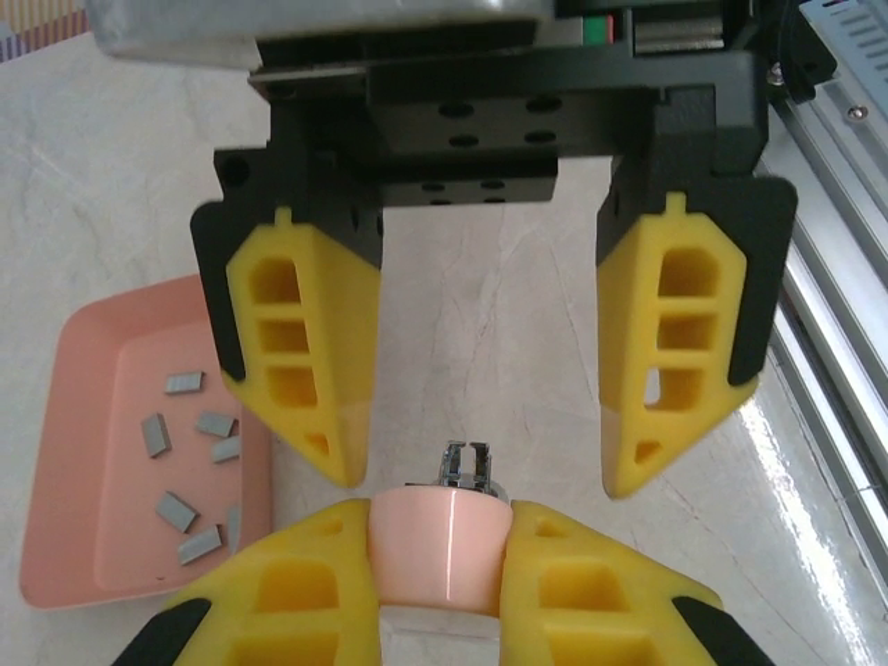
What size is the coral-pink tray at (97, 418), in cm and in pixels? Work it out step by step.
Real size ~ 18.3 cm
Opposite edges: (141, 288), (147, 594)
Apparent size = sqrt((147 - 141)**2 + (594 - 288)**2) = 306 px
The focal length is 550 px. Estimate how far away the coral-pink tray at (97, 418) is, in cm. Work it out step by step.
Depth = focal length * real size / apparent size = 550 * 18.3 / 306 = 32.9 cm
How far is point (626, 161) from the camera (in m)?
0.115
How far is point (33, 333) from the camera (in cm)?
41.4
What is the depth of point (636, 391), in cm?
10.7
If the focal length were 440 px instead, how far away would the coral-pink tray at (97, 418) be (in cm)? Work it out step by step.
Depth = focal length * real size / apparent size = 440 * 18.3 / 306 = 26.3 cm
